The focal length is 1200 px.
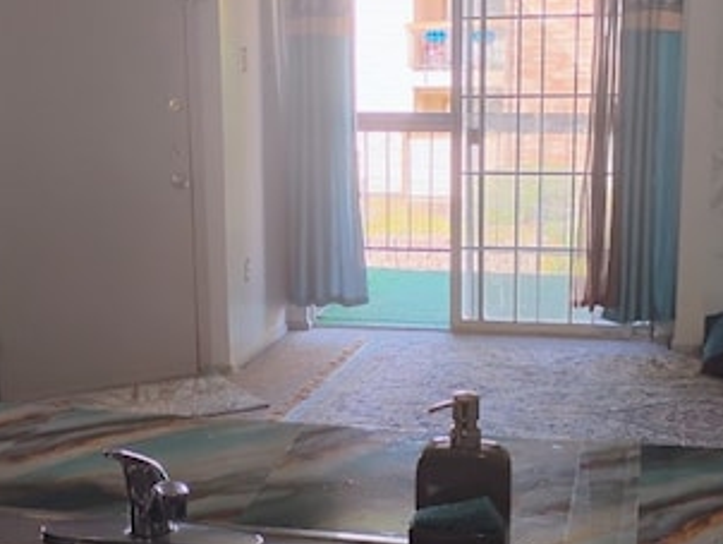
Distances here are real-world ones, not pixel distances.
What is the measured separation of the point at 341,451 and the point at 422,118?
4654 mm

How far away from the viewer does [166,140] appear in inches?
193

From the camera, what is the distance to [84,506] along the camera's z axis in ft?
4.56

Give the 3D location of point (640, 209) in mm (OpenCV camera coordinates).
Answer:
(1233, -273, 5377)

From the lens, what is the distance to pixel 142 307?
4.94 metres

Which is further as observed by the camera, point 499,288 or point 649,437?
point 499,288

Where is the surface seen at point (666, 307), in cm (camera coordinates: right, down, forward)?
(138, 16, 547)

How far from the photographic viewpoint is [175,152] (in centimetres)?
493

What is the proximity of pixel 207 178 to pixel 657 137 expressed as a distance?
1.97m

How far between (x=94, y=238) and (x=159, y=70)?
72 centimetres

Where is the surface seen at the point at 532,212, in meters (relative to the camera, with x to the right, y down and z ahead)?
(0.80, -0.28, 5.70)

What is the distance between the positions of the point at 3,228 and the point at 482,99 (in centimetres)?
228

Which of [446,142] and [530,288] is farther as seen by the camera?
[446,142]

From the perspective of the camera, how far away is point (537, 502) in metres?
1.41

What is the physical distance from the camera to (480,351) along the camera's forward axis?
544cm

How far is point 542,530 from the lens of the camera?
1.31 meters

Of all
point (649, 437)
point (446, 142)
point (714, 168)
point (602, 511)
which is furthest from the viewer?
point (446, 142)

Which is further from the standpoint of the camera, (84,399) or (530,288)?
(530,288)

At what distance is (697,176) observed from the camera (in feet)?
17.4

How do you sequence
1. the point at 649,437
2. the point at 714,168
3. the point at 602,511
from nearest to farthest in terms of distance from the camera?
the point at 602,511 → the point at 649,437 → the point at 714,168

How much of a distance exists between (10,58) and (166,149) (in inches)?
28.0

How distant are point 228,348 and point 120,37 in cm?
135

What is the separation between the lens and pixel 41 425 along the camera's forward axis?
5.62ft
